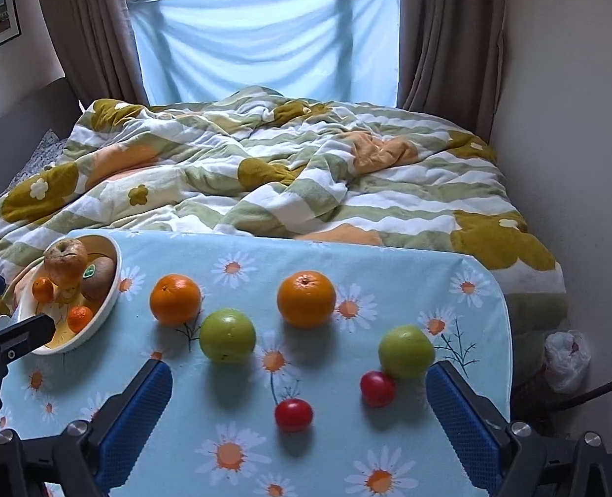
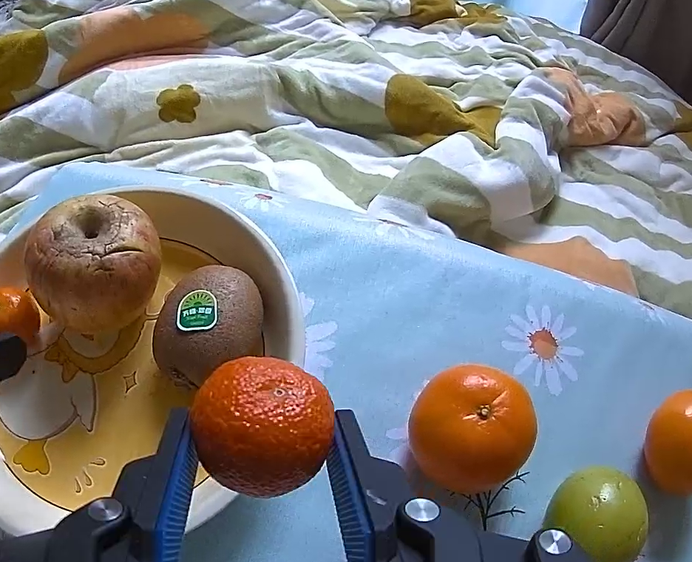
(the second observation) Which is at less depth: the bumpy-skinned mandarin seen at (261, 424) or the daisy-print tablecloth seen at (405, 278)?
The bumpy-skinned mandarin
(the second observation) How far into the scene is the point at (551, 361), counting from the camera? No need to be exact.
24 cm
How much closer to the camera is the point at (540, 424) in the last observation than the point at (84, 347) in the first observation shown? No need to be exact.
7 cm
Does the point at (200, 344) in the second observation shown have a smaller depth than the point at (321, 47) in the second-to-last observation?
Yep
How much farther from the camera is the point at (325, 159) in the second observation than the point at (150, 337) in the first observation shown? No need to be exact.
26 cm
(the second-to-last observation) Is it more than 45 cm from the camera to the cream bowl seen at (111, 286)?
Nope
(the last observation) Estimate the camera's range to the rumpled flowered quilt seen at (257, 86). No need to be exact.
60 cm
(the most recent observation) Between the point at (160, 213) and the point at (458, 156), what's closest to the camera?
The point at (160, 213)
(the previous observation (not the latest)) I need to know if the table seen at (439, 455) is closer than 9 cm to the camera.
Nope
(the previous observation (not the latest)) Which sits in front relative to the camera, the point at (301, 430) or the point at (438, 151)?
The point at (301, 430)
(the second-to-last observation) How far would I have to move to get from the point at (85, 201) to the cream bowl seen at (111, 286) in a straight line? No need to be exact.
62 cm
